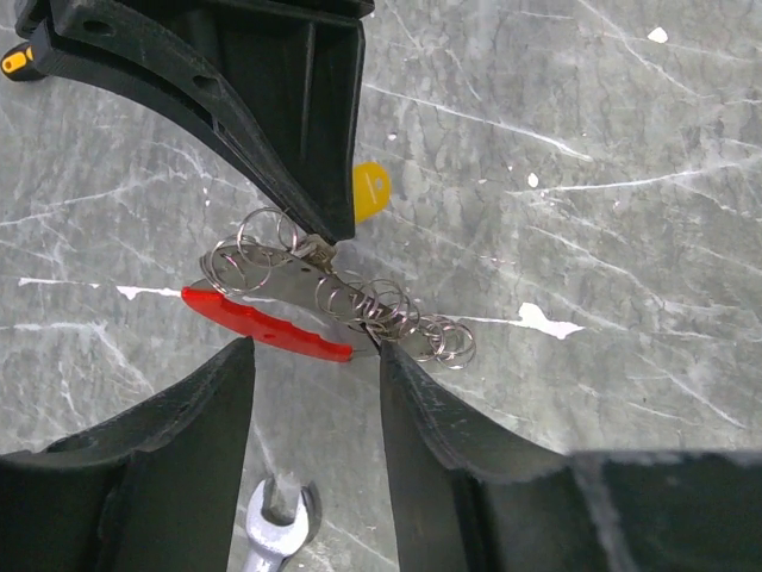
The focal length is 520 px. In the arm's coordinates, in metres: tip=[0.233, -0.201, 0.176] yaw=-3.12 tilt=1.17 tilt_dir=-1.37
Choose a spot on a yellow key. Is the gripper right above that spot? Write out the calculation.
Yellow key: pixel (372, 187)
Going straight down, the gripper lands at: (437, 385)
Gap right in the picture: about -0.003 m
Gap up in the picture: about 0.078 m
Picture right, in the arm's axes = (cos(yaw), sin(yaw)) = (cos(-3.12), sin(-3.12)) = (-1.000, -0.022)
Picture up, in the arm's axes = (-sin(yaw), cos(yaw)) = (0.022, -1.000)
Move = gap right * picture right + gap up * picture up = -0.003 * (-1.000, -0.022) + 0.078 * (0.022, -1.000) = (0.005, -0.078) m
Goal = tip + move = (0.233, -0.201) + (0.005, -0.078) = (0.238, -0.279) m
Distance to move = sqrt(0.005^2 + (-0.078)^2) = 0.078 m
Lined up (within 0.02 m)? 0.078 >= 0.02, so no
